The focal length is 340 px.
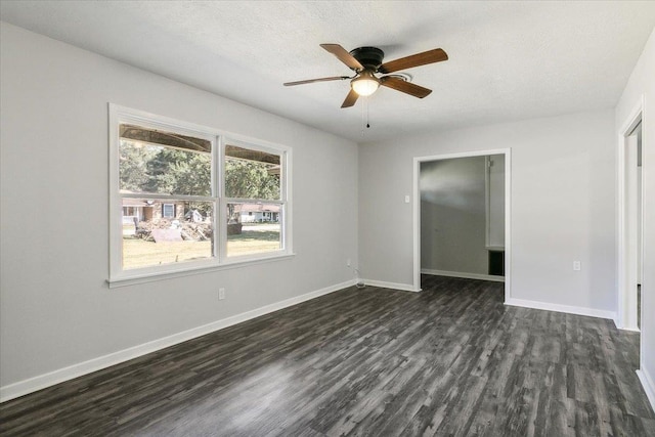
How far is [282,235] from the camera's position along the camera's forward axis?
4.62 m

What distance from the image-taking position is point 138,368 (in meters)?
2.75

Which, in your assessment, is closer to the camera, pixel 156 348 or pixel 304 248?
pixel 156 348

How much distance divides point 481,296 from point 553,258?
1161mm

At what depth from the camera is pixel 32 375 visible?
2.40m

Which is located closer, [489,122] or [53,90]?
[53,90]

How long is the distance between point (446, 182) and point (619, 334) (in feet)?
12.9

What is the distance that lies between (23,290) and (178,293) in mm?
1193

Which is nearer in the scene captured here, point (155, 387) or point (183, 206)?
point (155, 387)

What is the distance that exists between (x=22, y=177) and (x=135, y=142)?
0.89 metres

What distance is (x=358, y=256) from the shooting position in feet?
20.1

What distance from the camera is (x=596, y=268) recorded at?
13.5 ft

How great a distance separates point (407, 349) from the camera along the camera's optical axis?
10.3ft

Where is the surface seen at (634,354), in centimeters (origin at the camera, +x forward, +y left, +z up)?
(298, -273, -121)

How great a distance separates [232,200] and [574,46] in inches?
135

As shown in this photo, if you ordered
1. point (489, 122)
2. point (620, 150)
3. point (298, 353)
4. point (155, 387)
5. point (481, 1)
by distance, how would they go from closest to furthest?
point (481, 1), point (155, 387), point (298, 353), point (620, 150), point (489, 122)

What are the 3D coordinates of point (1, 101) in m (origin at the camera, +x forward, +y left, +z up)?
(2.27, 2.21, 0.79)

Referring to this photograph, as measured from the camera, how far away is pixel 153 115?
122 inches

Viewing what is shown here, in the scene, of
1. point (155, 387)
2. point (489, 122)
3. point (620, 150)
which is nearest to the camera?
point (155, 387)

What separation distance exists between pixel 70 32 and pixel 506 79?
361cm

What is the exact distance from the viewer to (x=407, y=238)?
5590 millimetres

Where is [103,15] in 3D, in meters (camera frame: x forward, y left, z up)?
(2.20, 1.47, 1.33)

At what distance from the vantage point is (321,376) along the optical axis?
2.63m
